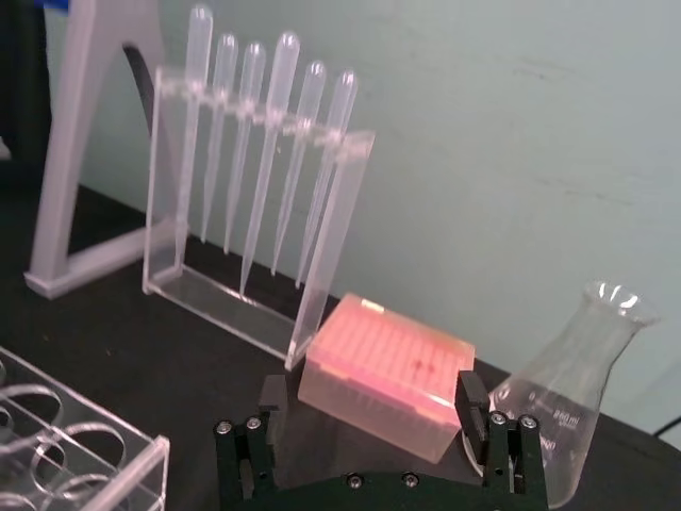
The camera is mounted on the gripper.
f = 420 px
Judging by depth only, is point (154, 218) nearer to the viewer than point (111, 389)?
No
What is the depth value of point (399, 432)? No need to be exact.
About 11 in
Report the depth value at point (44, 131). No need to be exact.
About 32 in
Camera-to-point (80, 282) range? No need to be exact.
About 14 in
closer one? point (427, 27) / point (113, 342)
Point (113, 342)
